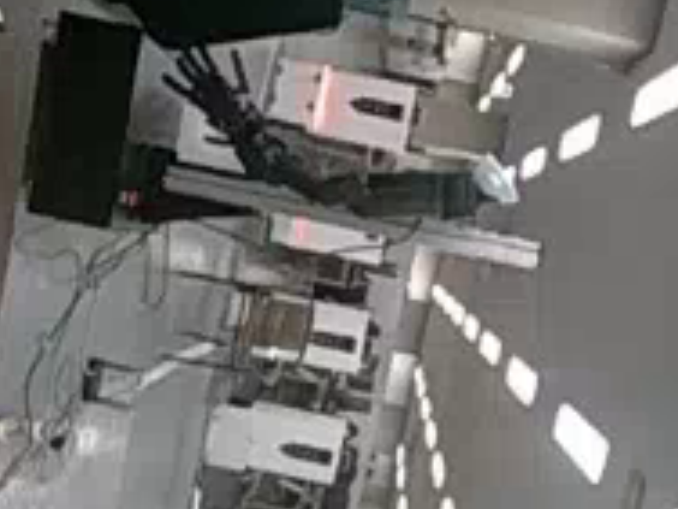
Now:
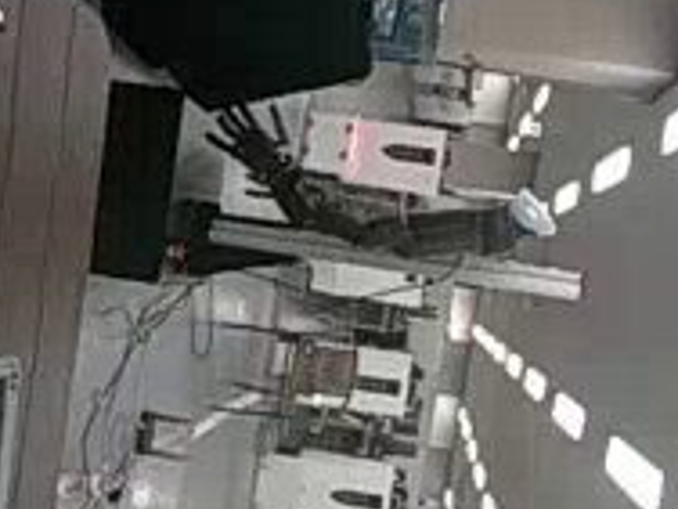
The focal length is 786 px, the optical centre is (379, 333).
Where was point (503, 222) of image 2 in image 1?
[464, 187]
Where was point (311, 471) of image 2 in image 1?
[262, 423]
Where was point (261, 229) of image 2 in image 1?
[217, 178]
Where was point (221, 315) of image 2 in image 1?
[177, 263]
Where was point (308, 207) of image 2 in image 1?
[266, 160]
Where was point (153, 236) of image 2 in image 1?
[105, 179]
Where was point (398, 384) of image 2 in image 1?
[353, 341]
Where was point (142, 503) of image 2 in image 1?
[87, 450]
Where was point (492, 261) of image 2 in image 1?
[451, 226]
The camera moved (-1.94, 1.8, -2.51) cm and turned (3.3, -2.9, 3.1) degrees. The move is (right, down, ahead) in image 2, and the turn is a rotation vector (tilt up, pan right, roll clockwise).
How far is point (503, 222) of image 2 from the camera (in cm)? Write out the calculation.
Same point in image 1: (464, 187)
Lens distortion: small
Corrected for the turn = (464, 187) rotated by (-3.3, 2.9, -3.1) degrees = (497, 227)
Disparity in x = 497 - 503 = -6 px, too small to triangulate
Estimated depth ~ 228.5 cm
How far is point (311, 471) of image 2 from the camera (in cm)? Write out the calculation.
Same point in image 1: (262, 423)
Lens distortion: small
Corrected for the turn = (262, 423) rotated by (-3.3, 2.9, -3.1) degrees = (308, 474)
Disparity in x = 308 - 311 = -3 px, too small to triangulate
Estimated depth ~ 596.3 cm
